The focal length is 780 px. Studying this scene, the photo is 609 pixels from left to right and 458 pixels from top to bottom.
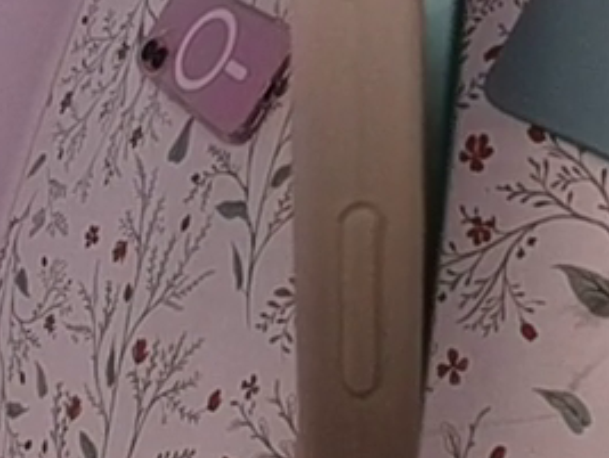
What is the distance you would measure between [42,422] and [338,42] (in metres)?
0.494

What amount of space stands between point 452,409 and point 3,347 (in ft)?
1.287

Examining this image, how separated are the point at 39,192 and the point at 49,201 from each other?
0.064 ft

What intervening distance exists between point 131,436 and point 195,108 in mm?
199

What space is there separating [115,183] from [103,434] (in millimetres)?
169

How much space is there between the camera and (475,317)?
30.9cm

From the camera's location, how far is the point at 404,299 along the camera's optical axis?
0.226 ft

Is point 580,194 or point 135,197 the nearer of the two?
point 580,194

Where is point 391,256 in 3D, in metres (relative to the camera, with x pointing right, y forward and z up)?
(0.008, 0.068, -0.002)

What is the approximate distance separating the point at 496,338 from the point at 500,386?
1.9 centimetres

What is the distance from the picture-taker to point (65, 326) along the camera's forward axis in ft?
1.676

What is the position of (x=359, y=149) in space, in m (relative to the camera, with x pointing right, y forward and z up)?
(0.005, 0.066, 0.007)

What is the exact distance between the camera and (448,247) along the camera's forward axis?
32.8cm

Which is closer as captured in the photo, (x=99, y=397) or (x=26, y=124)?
(x=99, y=397)

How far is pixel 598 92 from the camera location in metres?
0.293

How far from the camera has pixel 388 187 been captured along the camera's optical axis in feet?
0.218

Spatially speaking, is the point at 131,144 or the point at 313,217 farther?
the point at 131,144

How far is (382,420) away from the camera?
0.234 feet

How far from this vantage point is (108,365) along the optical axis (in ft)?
1.530

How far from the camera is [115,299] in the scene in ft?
1.578

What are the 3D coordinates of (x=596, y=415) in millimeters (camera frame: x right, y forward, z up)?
(104, 264, -69)

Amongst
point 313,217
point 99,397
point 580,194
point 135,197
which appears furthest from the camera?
point 135,197

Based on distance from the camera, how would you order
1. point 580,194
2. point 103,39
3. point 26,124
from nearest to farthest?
point 580,194, point 103,39, point 26,124
